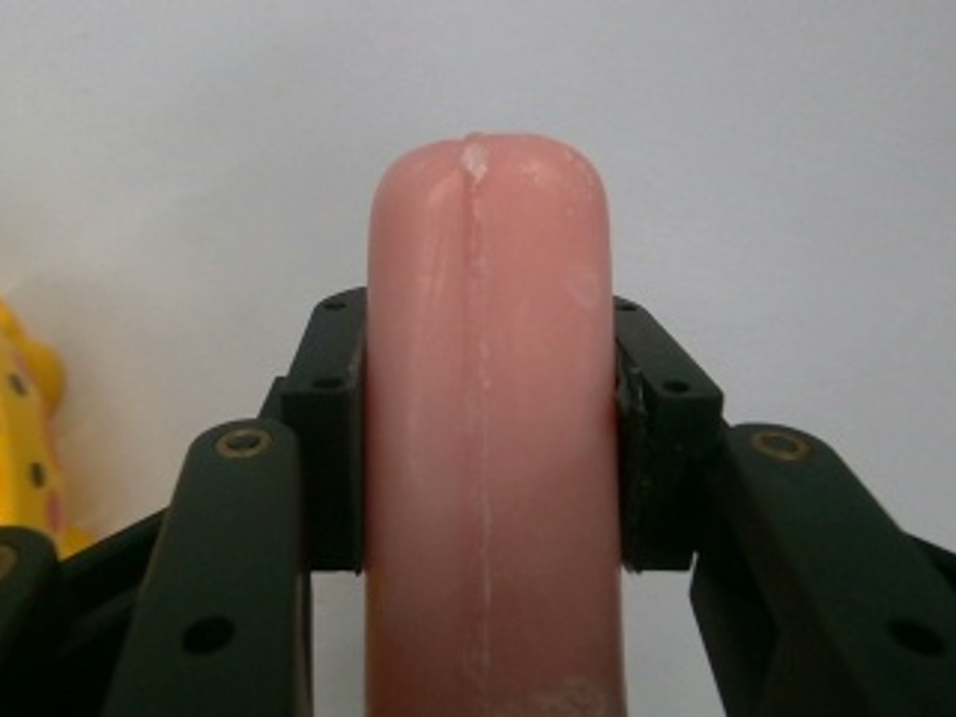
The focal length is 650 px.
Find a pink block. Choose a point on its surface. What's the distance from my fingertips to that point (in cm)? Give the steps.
Where the fingertips would meet: pixel (462, 330), depth ~ 10.8 cm
Pink block: pixel (491, 443), depth ~ 7.5 cm
Forward = object depth - fingertip depth = 7.5 - 10.8 = -3.3 cm
Right of the fingertips ~ 0.2 cm
Down from the fingertips ~ 1.4 cm
Distance = sqrt(forward**2 + right**2 + down**2) = sqrt((-3.3)**2 + 0.2**2 + 1.4**2) = 3.6 cm
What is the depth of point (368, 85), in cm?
22.0
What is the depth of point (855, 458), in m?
0.197
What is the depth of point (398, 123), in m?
0.217
